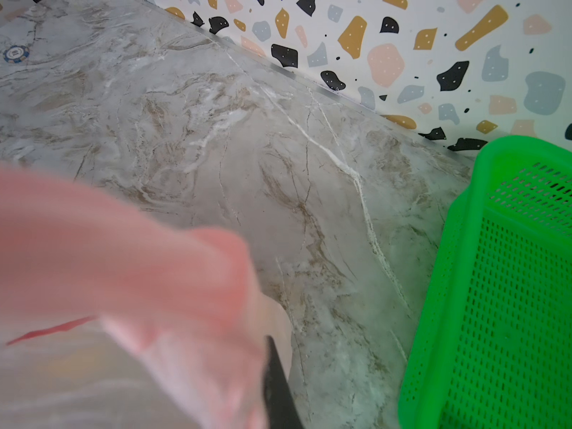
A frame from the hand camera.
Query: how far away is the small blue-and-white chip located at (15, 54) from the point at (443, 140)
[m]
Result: 0.760
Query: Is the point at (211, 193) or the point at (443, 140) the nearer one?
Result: point at (211, 193)
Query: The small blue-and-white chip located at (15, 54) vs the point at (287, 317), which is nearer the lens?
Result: point at (287, 317)
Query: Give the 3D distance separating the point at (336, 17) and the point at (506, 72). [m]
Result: 0.231
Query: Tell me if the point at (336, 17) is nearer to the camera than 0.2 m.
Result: No
